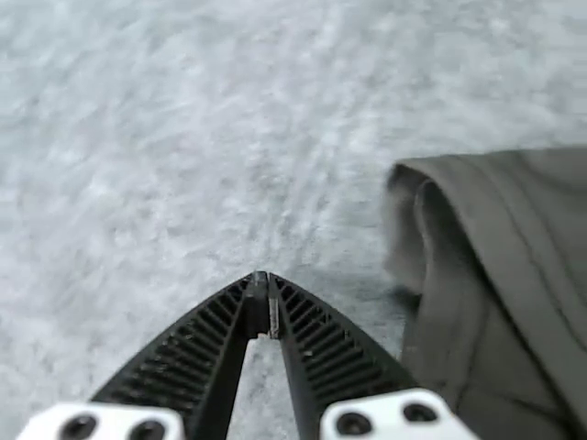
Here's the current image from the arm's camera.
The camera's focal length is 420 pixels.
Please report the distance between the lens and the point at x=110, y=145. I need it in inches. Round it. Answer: Roughly 6 in
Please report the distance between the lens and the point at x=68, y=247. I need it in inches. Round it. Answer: Roughly 6 in
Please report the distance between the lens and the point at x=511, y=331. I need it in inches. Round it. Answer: Roughly 4 in
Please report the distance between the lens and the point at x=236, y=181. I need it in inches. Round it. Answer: Roughly 5 in
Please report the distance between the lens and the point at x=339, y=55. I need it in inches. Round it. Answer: Roughly 5 in
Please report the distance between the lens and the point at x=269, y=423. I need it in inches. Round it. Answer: Roughly 5 in
